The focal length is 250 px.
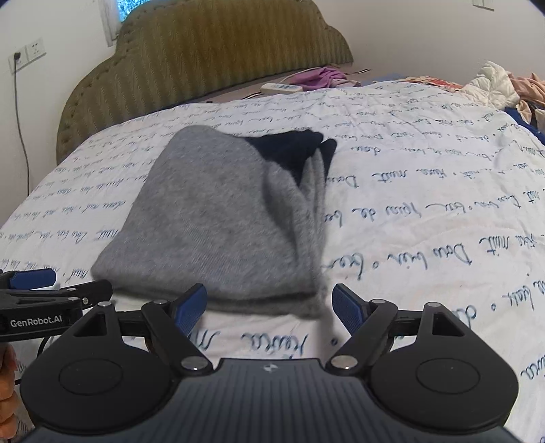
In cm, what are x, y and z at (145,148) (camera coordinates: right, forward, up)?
(-26.7, 48.4, 17.2)

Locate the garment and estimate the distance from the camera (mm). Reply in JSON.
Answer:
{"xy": [221, 218], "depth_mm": 224}

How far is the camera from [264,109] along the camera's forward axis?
562 millimetres

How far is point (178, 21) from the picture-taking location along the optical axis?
2.665 feet

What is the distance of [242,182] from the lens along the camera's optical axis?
25.6 cm

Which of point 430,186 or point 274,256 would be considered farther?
point 430,186

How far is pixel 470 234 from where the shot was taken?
19.2cm

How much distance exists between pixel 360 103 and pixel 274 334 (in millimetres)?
571

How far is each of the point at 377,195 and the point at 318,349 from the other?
180 millimetres

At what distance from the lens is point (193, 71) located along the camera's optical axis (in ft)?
3.260

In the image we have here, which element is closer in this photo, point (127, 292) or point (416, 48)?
point (127, 292)

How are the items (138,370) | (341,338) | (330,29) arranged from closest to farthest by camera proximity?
(138,370) → (341,338) → (330,29)

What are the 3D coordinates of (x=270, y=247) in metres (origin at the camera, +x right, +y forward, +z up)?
(0.000, 0.194, -0.015)

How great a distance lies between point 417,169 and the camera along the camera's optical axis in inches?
11.23

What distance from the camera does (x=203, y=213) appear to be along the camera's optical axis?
0.749 ft

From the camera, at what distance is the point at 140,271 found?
17.6 centimetres

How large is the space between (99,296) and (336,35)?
7.019 ft

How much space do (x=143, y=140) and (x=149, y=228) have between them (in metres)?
0.412
